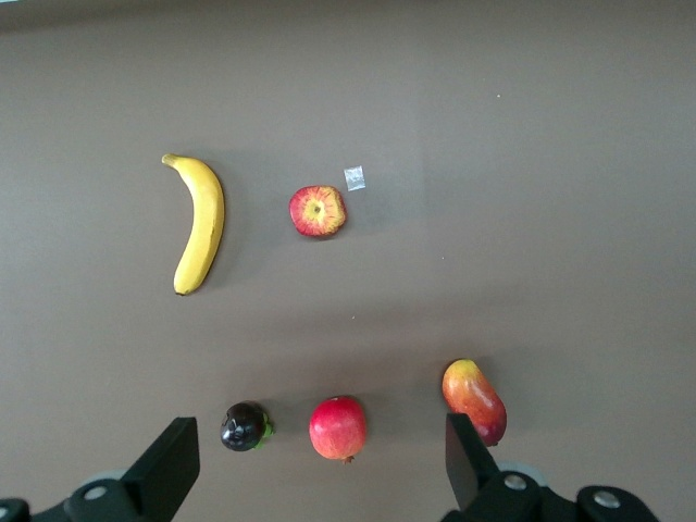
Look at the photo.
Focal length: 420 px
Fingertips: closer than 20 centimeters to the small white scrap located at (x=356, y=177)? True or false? false
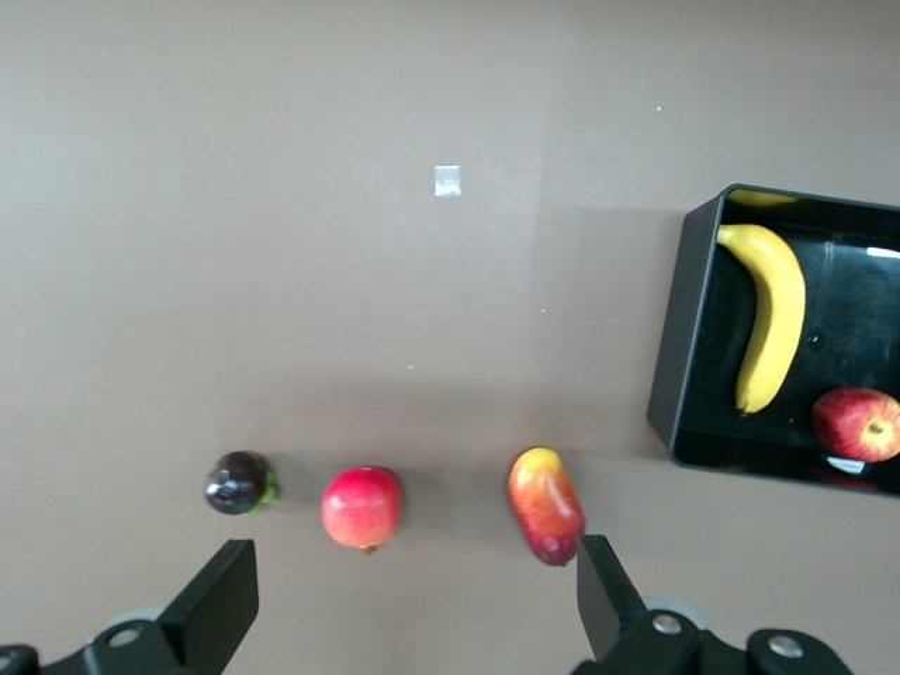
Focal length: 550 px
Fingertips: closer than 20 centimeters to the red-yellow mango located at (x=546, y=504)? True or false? false
